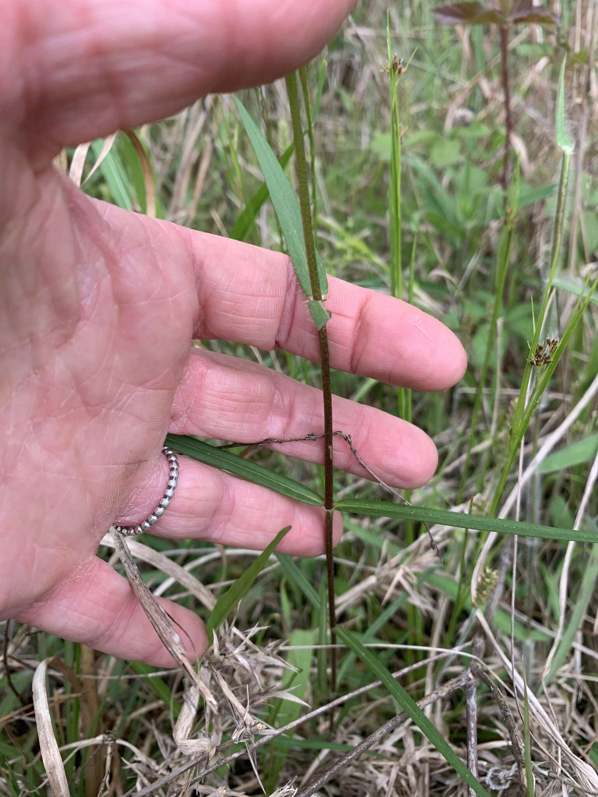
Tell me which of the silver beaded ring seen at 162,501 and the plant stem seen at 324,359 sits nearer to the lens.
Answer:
The plant stem
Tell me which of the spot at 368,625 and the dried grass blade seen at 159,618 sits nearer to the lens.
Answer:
The dried grass blade seen at 159,618
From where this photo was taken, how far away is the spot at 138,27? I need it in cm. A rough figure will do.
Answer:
~13 cm
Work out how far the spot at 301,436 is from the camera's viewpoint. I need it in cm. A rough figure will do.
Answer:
~21 cm
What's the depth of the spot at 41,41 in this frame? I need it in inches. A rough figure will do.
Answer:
~5 in
